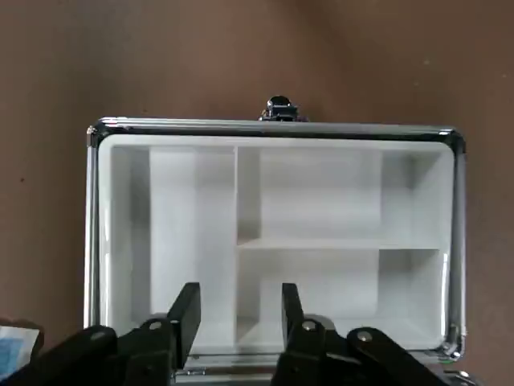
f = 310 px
measured depth of the white plastic compartment tray: 0.232 meters
the white plastic compartment tray actual length: 0.231 meters
width of the white plastic compartment tray: 0.141 meters
